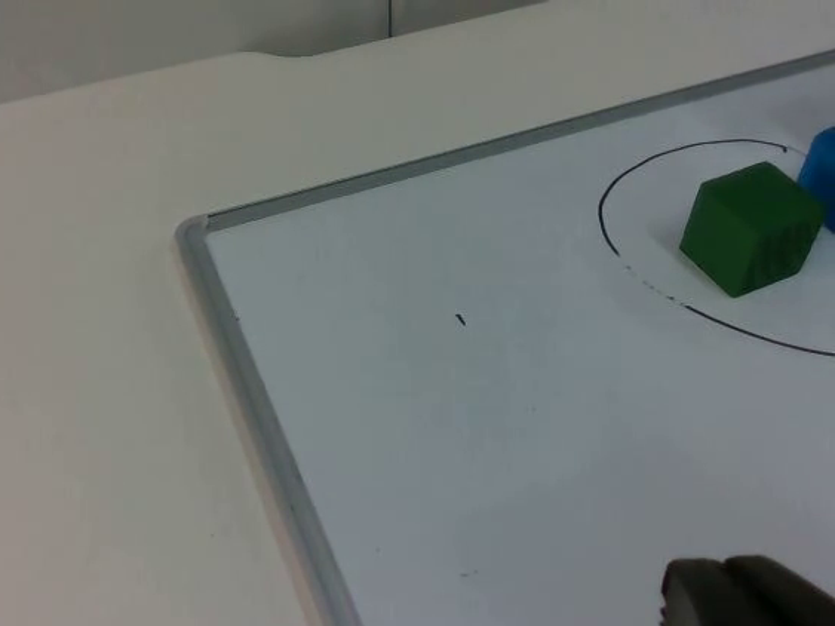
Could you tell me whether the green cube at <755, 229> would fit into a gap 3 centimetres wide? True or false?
false
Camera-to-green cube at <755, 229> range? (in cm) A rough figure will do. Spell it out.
fifty centimetres
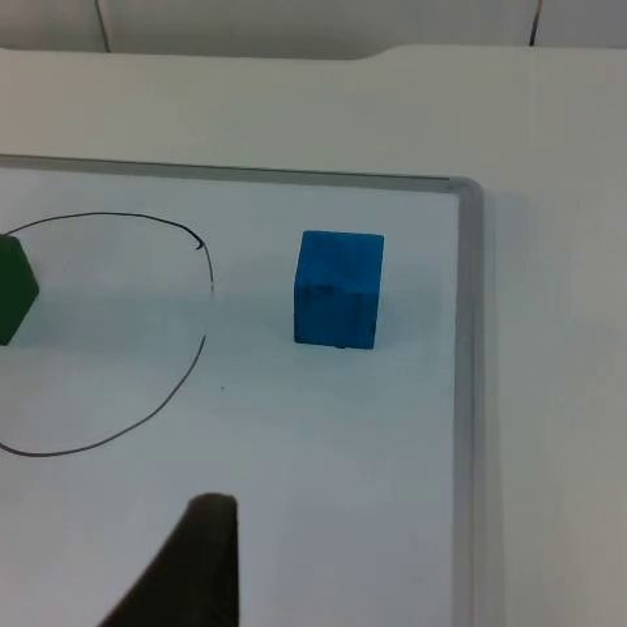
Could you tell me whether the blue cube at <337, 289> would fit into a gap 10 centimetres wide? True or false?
true
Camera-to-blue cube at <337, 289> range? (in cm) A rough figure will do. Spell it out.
forty-four centimetres
